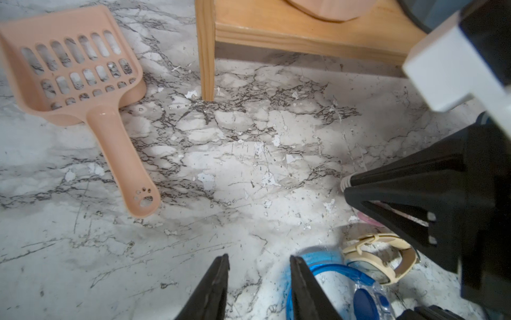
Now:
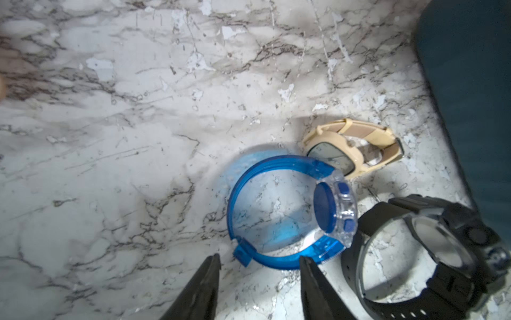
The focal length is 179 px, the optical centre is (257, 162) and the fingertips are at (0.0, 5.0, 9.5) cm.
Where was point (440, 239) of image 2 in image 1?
out of view
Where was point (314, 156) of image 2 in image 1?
[355, 266]
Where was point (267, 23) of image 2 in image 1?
[316, 153]
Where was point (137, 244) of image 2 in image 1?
out of view
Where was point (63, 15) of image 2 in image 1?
[188, 143]
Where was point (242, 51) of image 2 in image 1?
[299, 172]
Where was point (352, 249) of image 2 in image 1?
out of view
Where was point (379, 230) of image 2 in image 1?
out of view
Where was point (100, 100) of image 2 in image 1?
[203, 204]
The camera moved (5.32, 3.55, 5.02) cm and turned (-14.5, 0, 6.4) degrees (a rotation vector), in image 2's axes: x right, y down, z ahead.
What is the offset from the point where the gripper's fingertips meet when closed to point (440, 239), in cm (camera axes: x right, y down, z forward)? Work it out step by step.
Match in image 1: out of view, so can't triangulate
Depth: about 11.4 cm
Right of the camera: about 11.7 cm
Down from the camera: about 4.6 cm
Offset = (right, down, depth) - fingertips = (11.7, 4.6, 11.4) - (0.0, 5.0, 9.5) = (11.7, -0.4, 1.9) cm
Is that point where the fingertips would close? no
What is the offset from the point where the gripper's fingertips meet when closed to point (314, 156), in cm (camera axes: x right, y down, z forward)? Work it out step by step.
Match in image 1: (355, 266)
Lens distortion: small, but non-square pixels can throw off triangulation
Depth: about 12.4 cm
Right of the camera = (x - centre x) * depth / focal length = (314 - 257) * 12.4 / 179 = 3.9 cm
Down from the camera = (y - centre y) * depth / focal length = (156 - 162) * 12.4 / 179 = -0.4 cm
Offset = (right, down, depth) - fingertips = (3.9, -0.4, 12.4) - (0.0, 5.0, 9.5) = (3.9, -5.4, 2.9) cm
Is that point where the fingertips would close? no
